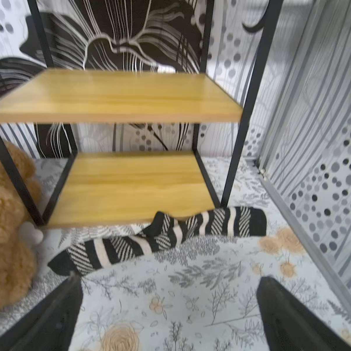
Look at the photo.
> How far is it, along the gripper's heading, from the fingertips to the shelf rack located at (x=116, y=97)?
I'd say 0.215 m.
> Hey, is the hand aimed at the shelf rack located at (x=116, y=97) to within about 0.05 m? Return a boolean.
false
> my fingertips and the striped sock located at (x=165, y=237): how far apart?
About 0.187 m.
